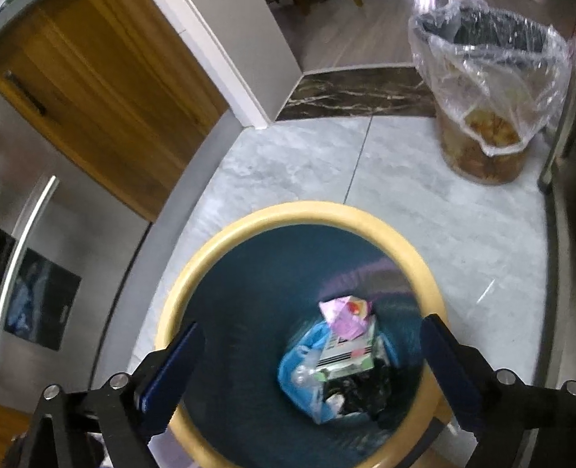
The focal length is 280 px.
[request] need distance point (162, 145) to point (207, 29)
[centimeters]
[reply] 32.5
[request] How far off is point (162, 145) from whoever took this picture, in centimeters?
[reply] 64.5
[request] Tell me how far into the scene point (231, 54) sits, measured from the camera. [centimeters]
[reply] 63.2
[request] Tell me the distance from the viewpoint to point (298, 315). [centimeters]
[reply] 41.5
[request] Estimate the true distance between point (409, 264) and point (298, 315). [centimeters]
[reply] 25.5
[request] What distance is there between point (231, 50) and point (231, 54), in centimeters?
[reply] 1.1
